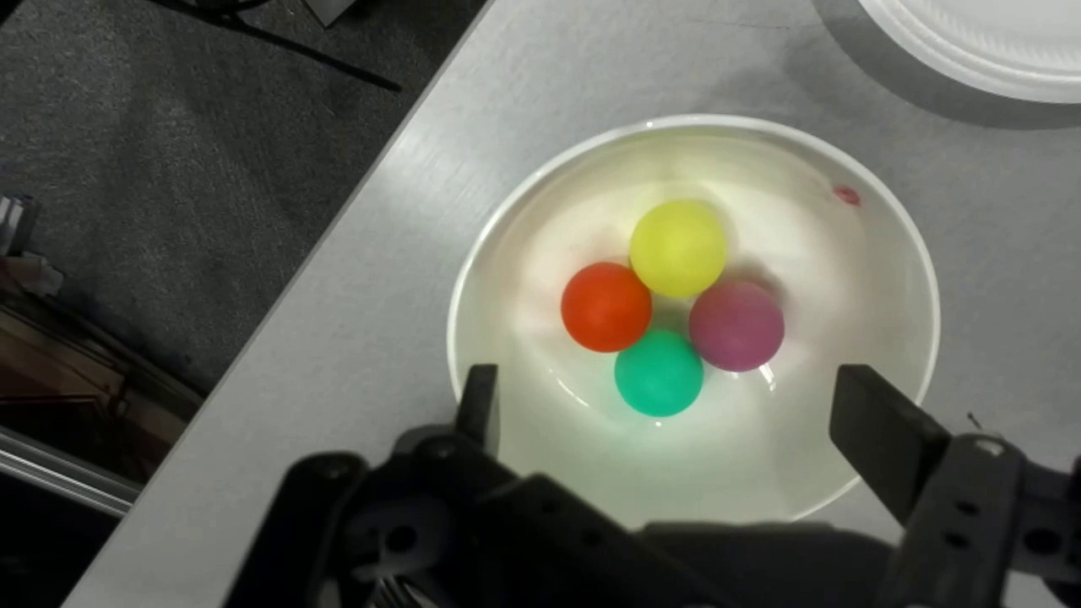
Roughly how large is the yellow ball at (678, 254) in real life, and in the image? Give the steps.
Actual span ≈ 4.0 cm
Edges: (678, 199), (678, 299)
Span in pixels = 299 - 199 = 100 px
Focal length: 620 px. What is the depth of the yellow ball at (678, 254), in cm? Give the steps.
Depth = focal length × actual span / span in pixels = 620 × 4.0 / 100 = 24.8 cm
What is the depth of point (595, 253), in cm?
27.8
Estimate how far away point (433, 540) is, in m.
0.116
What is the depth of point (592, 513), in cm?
9.1
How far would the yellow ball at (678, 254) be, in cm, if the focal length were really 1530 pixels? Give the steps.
Depth = focal length × actual span / span in pixels = 1530 × 4.0 / 100 = 61.2 cm
